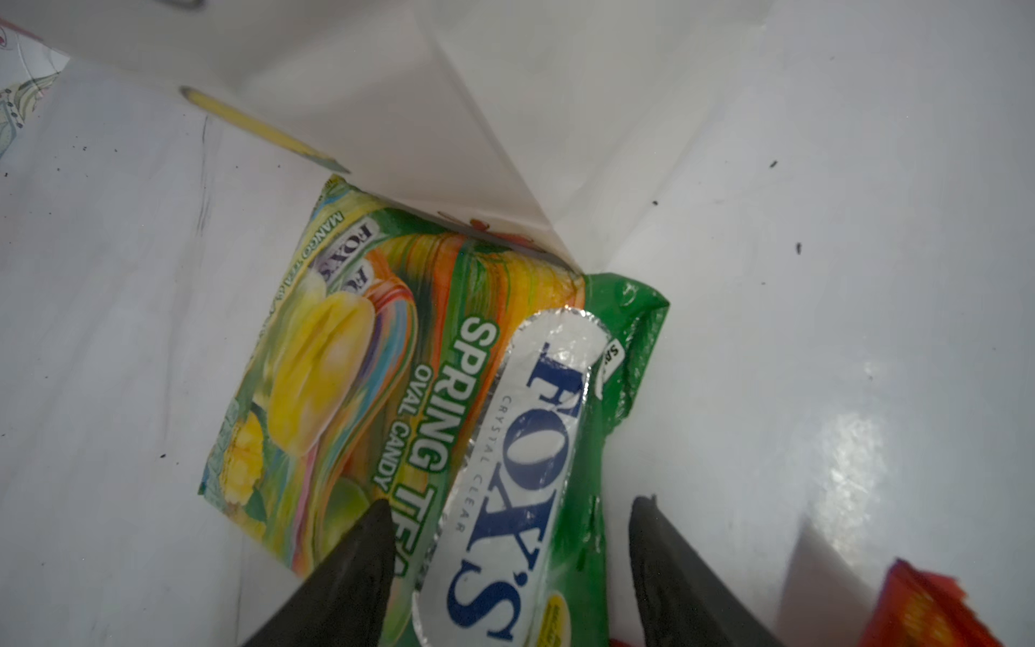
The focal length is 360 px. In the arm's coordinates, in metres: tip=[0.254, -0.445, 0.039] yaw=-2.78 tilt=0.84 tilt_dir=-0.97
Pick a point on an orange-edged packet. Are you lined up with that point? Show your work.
Orange-edged packet: at (922, 616)
Spot straight below the gripper: (516, 519)
Gap right in the picture ≈ 0.085 m
Gap up in the picture ≈ -0.014 m
Picture right, in the arm's axes = (cos(yaw), sin(yaw)) = (cos(-2.78), sin(-2.78)) = (-0.935, -0.354)
Picture up, in the arm's axes = (-sin(yaw), cos(yaw)) = (0.354, -0.935)
Move = gap right * picture right + gap up * picture up = 0.085 * (-0.935, -0.354) + (-0.014) * (0.354, -0.935) = (-0.084, -0.017) m
Goal = tip + move = (0.254, -0.445) + (-0.084, -0.017) = (0.170, -0.462) m
Distance to move = sqrt((-0.084)^2 + (-0.017)^2) = 0.086 m
Lined up (within 0.02 m)? 0.086 >= 0.02, so no
